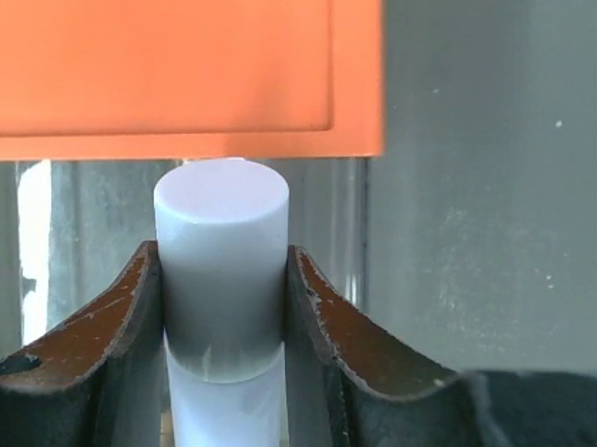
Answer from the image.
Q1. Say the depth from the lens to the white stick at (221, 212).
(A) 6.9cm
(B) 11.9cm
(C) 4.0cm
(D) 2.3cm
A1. B

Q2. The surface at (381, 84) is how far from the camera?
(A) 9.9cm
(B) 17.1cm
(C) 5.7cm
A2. B

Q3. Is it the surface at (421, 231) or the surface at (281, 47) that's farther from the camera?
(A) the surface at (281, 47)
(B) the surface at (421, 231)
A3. B

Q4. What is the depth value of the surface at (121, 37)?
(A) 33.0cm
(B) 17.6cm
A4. B

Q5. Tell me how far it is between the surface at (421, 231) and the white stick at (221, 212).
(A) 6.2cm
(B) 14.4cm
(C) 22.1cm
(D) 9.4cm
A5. C

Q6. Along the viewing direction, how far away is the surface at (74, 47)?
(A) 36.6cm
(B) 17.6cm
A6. B

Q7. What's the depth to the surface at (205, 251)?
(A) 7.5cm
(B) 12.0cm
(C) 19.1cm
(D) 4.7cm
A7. B

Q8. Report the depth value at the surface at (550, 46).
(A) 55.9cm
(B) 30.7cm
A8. B

